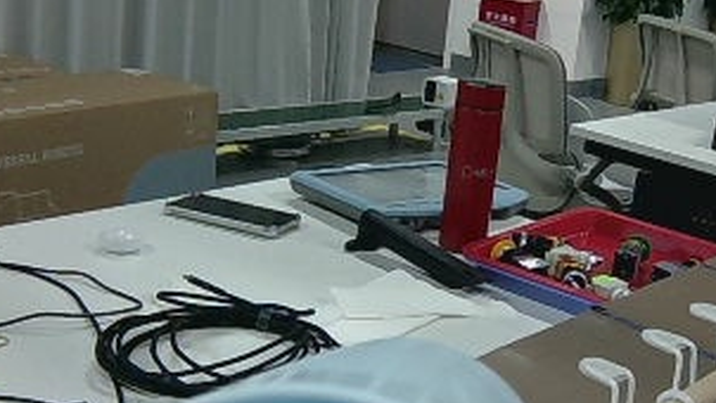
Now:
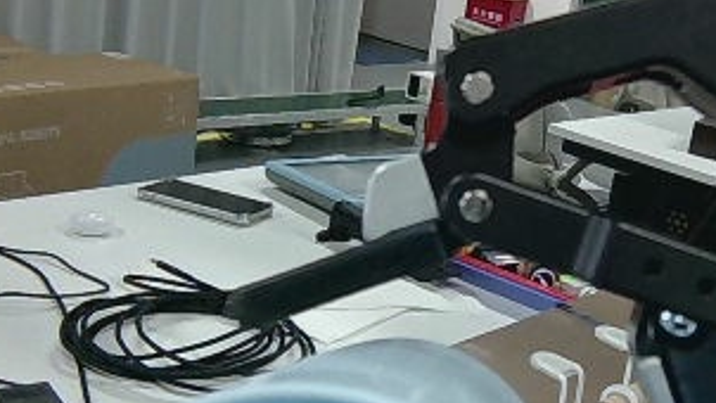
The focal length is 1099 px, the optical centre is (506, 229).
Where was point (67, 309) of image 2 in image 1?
[101, 328]
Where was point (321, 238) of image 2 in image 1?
[350, 247]
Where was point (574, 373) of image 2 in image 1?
[625, 378]
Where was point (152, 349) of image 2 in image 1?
[188, 365]
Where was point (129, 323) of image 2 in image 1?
[164, 340]
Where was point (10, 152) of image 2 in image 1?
[34, 172]
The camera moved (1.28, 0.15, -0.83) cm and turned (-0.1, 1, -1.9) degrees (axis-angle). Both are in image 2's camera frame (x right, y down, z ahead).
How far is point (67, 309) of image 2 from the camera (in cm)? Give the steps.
Same point in image 1: (101, 328)
Lens distortion: small
Corrected for the turn = (101, 328) rotated by (0.1, -1, 1.9) degrees = (76, 313)
Parallax in x = 76 - 67 = 9 px, too small to triangulate
Estimated depth: about 107.8 cm
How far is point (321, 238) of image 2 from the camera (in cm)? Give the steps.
Same point in image 1: (350, 247)
Lens distortion: small
Corrected for the turn = (350, 247) rotated by (0.1, -1, 1.9) degrees = (330, 240)
Parallax in x = 330 - 321 = 9 px, too small to triangulate
Estimated depth: about 139.4 cm
